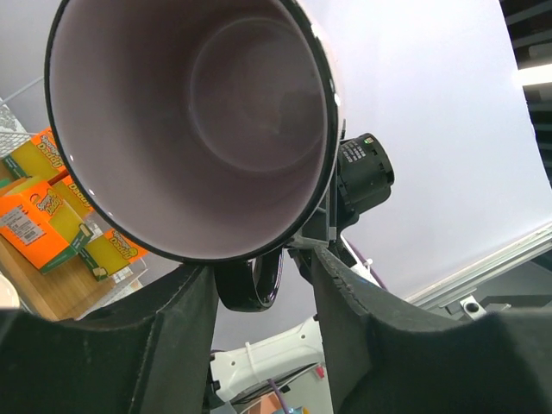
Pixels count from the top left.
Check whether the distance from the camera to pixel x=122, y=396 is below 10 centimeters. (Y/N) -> Y.
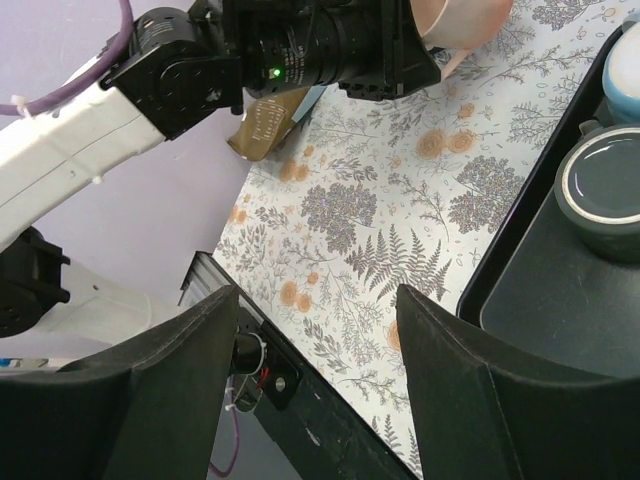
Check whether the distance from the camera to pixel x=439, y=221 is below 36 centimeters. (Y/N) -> N.
